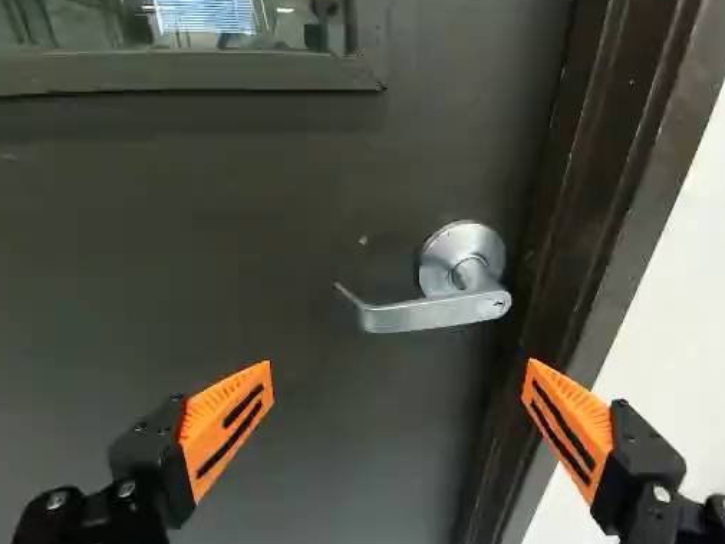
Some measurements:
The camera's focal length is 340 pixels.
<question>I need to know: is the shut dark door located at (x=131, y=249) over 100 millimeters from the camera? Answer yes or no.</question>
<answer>Yes.</answer>
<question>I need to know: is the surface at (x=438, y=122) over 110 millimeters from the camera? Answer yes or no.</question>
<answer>Yes.</answer>
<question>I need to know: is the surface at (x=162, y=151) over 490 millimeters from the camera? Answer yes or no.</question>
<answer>No.</answer>
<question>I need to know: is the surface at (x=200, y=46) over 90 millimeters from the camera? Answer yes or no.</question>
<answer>Yes.</answer>
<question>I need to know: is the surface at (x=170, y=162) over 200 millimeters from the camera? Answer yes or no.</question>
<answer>Yes.</answer>
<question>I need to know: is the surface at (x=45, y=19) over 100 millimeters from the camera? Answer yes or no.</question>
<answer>Yes.</answer>
